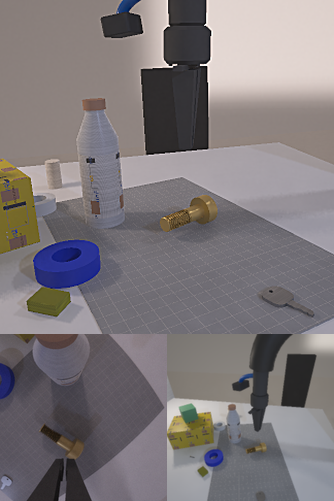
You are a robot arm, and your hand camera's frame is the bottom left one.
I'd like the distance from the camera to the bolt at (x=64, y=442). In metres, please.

0.227 m

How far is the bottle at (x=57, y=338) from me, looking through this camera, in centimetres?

6.7 cm

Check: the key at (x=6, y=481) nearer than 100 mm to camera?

no

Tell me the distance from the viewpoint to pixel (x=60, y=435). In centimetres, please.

23.2 cm

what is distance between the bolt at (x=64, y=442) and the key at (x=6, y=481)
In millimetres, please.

183 mm

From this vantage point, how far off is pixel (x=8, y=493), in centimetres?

26.4 cm

